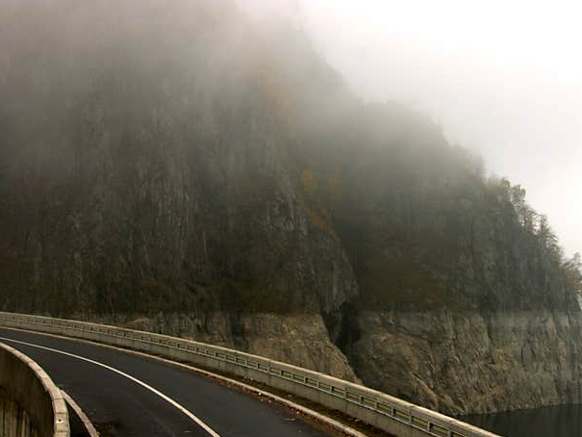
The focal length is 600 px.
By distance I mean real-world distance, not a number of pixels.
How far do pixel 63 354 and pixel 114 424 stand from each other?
1392 cm

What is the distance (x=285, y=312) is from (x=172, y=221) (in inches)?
737

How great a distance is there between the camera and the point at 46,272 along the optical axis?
225ft

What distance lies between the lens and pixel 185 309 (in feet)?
239

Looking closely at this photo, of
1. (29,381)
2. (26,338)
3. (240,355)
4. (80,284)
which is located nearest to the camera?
(29,381)

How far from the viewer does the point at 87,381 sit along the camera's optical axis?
22846mm

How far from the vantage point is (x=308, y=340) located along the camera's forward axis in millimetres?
75311

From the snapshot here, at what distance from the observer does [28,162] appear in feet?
244

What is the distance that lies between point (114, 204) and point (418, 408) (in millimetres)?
64660

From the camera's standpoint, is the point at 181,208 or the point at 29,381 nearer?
the point at 29,381

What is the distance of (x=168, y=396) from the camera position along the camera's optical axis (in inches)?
830

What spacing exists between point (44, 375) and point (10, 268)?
59.7 meters

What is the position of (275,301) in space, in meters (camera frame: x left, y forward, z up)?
(2.05, 78.15, -10.97)

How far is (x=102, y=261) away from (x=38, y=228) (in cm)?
850

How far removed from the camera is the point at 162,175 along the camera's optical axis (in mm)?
78092

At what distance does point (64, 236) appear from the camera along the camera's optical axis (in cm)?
7078

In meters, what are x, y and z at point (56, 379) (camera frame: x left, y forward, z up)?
(9.14, 22.83, -6.27)

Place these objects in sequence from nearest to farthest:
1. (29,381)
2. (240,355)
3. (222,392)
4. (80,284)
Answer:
(29,381) < (222,392) < (240,355) < (80,284)

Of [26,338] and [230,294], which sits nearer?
[26,338]

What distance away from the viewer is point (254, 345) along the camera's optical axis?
7362cm

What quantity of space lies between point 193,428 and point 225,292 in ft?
201

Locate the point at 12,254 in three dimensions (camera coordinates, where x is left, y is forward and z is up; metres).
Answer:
(32.67, 69.32, -4.24)

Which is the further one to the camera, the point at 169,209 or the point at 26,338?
the point at 169,209
